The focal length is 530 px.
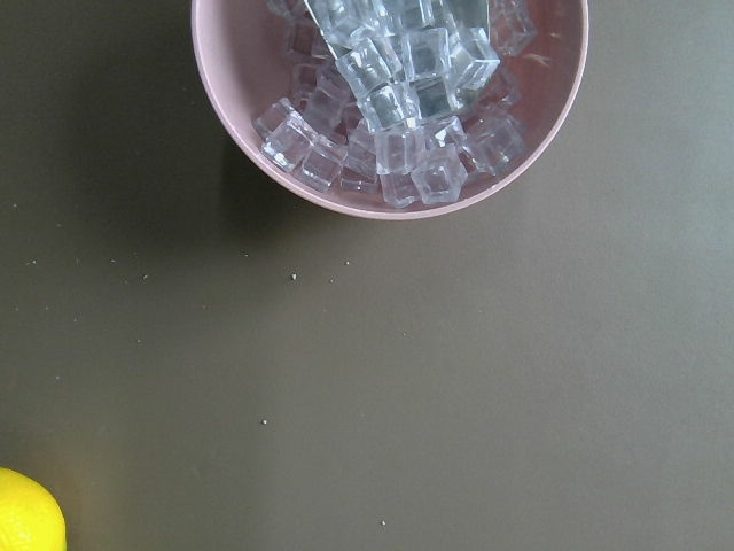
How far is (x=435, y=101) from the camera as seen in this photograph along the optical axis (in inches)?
11.33

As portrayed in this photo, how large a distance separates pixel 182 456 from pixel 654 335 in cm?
33.7

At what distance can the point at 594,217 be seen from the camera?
1.222 feet

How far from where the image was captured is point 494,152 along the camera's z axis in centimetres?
28.6

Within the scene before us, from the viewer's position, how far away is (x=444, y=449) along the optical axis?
0.37 m

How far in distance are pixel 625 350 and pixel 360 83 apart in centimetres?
25.9

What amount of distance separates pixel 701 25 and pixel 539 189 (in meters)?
0.17

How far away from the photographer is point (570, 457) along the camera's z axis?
1.218 feet

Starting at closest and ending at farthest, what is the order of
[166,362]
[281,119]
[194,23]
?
[194,23] → [281,119] → [166,362]

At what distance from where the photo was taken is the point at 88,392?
35.5 cm

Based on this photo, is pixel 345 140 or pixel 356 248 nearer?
pixel 345 140

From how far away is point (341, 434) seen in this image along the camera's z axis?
0.36 meters

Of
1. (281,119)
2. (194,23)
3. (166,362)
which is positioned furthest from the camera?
(166,362)

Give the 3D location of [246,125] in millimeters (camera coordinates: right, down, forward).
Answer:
(-67, -81, 290)

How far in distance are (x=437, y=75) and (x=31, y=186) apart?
0.28 m

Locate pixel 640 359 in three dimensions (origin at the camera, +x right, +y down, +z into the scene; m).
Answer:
(0.192, 0.061, 0.374)

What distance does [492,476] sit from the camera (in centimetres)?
36.9

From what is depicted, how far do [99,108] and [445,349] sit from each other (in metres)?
0.29

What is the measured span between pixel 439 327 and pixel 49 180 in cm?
28.1

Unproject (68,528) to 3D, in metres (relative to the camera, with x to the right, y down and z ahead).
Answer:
(-0.201, 0.171, 0.354)

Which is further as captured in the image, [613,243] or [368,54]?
[613,243]

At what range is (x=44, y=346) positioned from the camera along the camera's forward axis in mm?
354

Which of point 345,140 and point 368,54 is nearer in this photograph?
point 368,54
